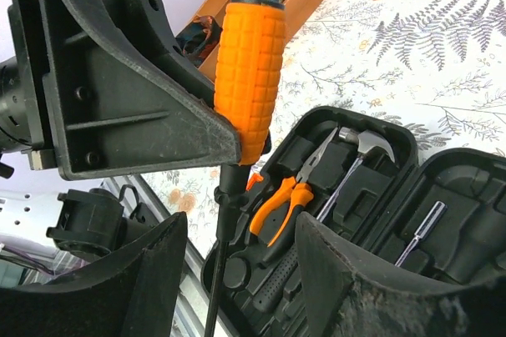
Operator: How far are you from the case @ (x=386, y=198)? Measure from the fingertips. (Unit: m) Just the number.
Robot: 0.179
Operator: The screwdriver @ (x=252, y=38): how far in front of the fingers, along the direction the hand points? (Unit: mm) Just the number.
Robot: 33
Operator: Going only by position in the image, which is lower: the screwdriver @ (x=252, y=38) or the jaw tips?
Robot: the jaw tips
